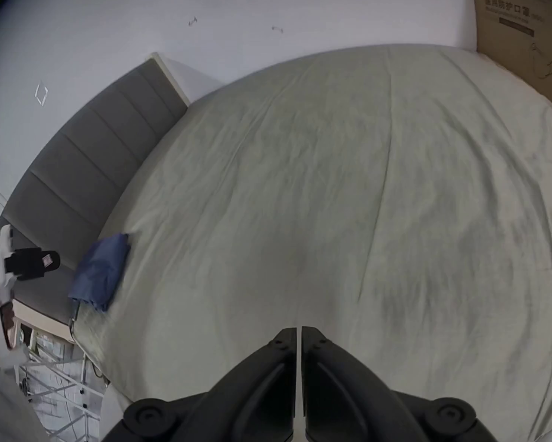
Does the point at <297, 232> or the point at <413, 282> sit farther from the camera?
point at <297, 232>
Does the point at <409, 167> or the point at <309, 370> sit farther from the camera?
point at <409, 167>
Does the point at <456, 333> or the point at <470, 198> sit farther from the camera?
point at <470, 198>
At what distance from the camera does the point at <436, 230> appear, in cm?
17.0
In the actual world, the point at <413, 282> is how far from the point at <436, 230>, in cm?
6.2
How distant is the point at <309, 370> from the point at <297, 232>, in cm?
16.9
